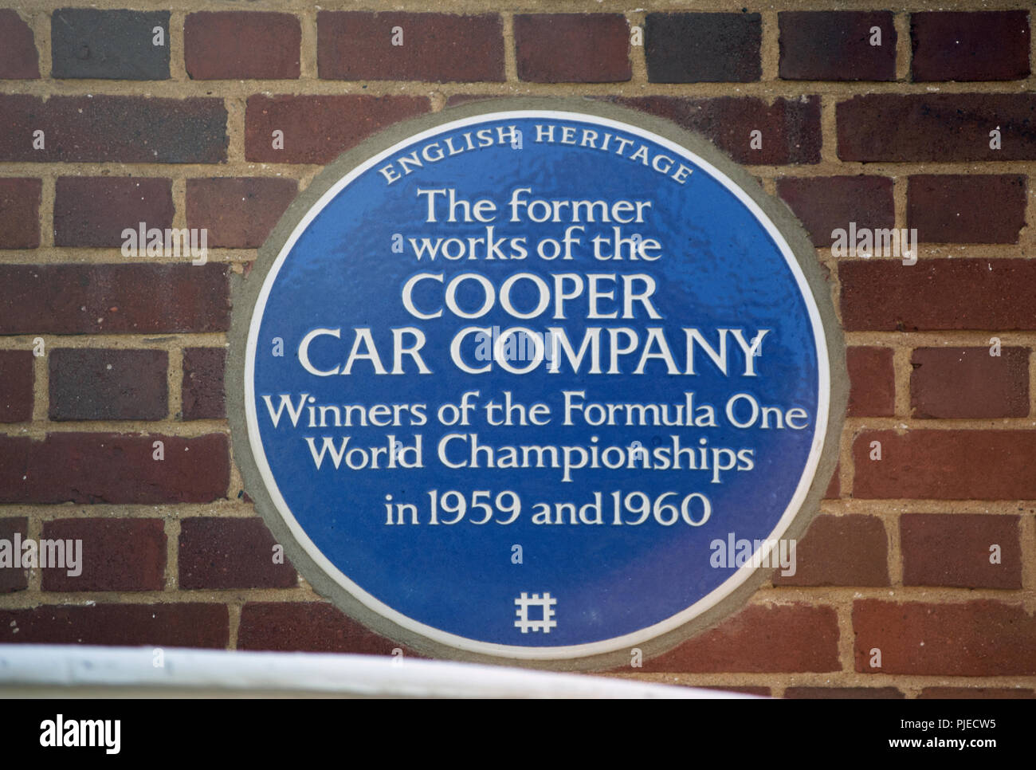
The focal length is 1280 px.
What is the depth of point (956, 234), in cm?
109.6
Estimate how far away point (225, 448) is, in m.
1.094
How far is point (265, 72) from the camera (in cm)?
110.4
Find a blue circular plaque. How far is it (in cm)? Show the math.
Location: (535, 383)
Endpoints: (237, 375), (841, 396)
Size in the image = sqrt((841 - 237)^2 + (396 - 375)^2) = 604 px
Real size: about 51.5 cm
Depth = focal length * real size / size in the image = 1280 * 51.5 / 604 = 109.1 cm
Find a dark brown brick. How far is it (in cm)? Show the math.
Location: (742, 119)
Endpoints: (614, 100), (818, 138)
Size in the image = sqrt((818 - 614)^2 + (138 - 100)^2) = 208 px
Real size: about 17.9 cm
Depth = focal length * real size / size in the image = 1280 * 17.9 / 208 = 110.2 cm
